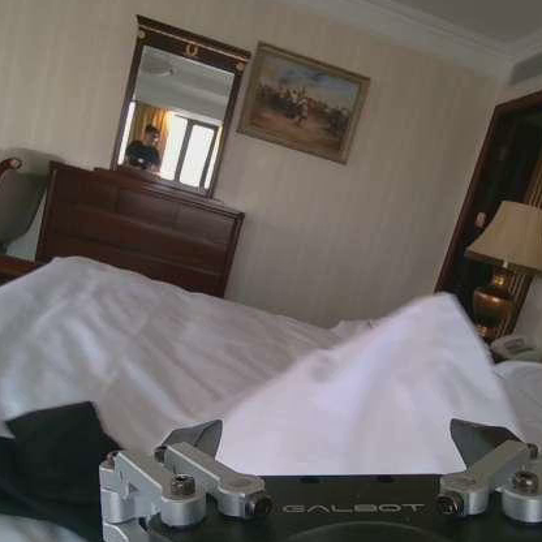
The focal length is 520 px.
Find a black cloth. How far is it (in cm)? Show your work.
Pixel: (141, 155)
Edge pixels: (127, 151), (160, 159)
Span in the image = √((160 - 127)² + (159 - 151)²) = 34 px
True span ≈ 21.7 cm
Distance from the camera = focal length × true span / span in the image = 520 × 21.7 / 34 = 331.9 cm
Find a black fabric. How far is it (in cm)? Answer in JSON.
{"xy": [39, 474], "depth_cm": 55.1}
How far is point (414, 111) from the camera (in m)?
3.63
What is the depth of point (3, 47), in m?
3.19
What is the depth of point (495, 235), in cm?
255.9
